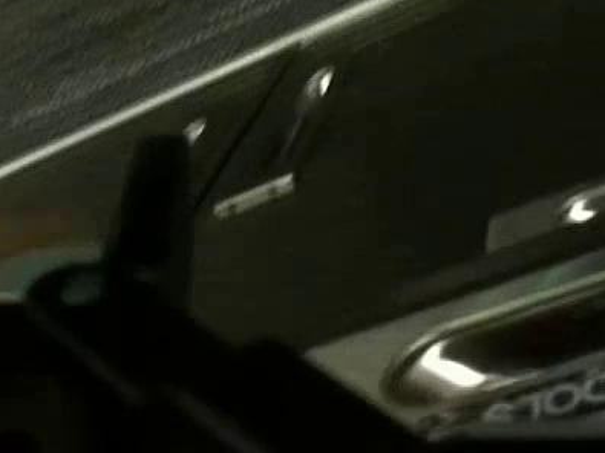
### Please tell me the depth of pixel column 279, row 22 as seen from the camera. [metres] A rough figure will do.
1.21 m.

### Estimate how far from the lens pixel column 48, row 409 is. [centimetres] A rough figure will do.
12 cm.

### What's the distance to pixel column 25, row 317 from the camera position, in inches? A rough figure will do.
5 in.

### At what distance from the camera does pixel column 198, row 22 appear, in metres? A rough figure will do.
1.23 m.

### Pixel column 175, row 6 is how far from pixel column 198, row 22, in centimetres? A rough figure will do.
3 cm.

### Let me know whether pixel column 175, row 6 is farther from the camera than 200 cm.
Nope.

